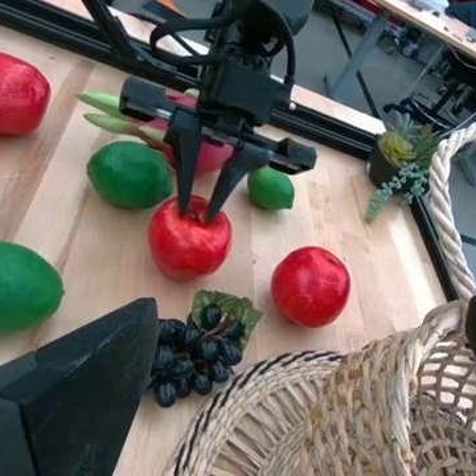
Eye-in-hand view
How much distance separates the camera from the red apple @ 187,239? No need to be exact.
approximately 0.38 metres
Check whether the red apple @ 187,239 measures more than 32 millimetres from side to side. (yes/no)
yes
